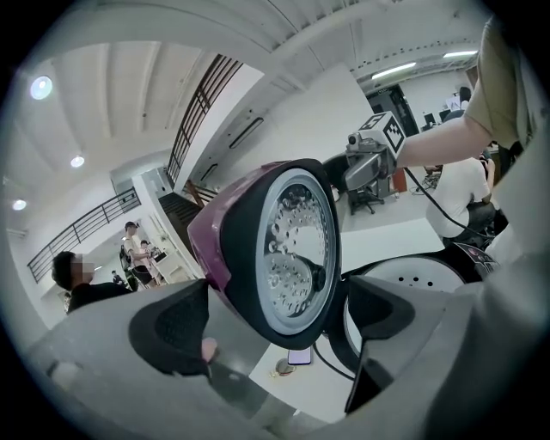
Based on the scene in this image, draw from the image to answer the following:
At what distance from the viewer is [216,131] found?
2100 mm

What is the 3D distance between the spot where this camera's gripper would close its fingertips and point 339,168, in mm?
242

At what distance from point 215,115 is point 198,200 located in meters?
2.69

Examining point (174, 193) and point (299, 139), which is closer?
point (299, 139)

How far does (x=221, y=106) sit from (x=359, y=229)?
314.6cm

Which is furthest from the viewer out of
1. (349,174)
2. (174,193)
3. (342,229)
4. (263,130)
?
(174,193)

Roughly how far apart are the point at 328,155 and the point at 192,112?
3387mm

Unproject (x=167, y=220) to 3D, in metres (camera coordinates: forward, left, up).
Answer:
(1.589, 1.632, -0.062)

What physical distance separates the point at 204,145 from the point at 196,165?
2.855 feet

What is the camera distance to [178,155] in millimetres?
3456

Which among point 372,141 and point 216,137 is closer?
point 372,141

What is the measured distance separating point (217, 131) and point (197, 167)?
1.54 meters

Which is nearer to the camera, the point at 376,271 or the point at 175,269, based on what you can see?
the point at 376,271

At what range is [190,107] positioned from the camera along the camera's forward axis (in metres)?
2.27

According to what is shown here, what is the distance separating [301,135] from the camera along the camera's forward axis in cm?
258.8

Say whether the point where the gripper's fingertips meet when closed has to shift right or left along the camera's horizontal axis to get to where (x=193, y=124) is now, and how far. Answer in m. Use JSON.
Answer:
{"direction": "left", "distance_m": 2.070}

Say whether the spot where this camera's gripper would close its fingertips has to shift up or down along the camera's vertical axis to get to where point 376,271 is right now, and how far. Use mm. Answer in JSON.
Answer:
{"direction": "down", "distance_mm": 67}

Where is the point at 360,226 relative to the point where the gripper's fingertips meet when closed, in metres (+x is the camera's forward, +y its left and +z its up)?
(1.797, -1.356, -0.113)

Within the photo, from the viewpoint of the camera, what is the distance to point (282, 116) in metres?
2.53

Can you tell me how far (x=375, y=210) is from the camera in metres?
2.02

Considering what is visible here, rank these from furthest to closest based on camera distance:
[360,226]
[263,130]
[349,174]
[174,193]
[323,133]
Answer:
[174,193] → [263,130] → [323,133] → [360,226] → [349,174]

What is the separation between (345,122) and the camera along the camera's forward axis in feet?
6.67

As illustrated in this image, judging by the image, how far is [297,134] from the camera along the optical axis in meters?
2.61

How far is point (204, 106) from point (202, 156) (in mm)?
1178

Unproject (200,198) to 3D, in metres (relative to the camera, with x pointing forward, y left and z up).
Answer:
(3.816, 2.465, 0.562)

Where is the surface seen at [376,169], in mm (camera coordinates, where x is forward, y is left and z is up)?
(167, -155, 73)

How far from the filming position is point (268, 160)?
3.29 m
